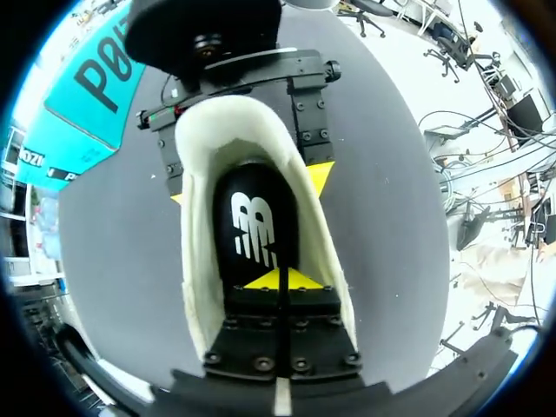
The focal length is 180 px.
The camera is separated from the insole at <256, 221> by 5 in.
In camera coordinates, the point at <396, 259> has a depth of 7 in.
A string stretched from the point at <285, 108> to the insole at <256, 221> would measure 5 in.
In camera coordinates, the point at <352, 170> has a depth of 7 in.
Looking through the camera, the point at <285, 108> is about 7 in away.
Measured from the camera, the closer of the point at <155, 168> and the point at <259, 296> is the point at <259, 296>.
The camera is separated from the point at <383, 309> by 6 in.
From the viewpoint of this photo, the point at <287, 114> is 7 in away.
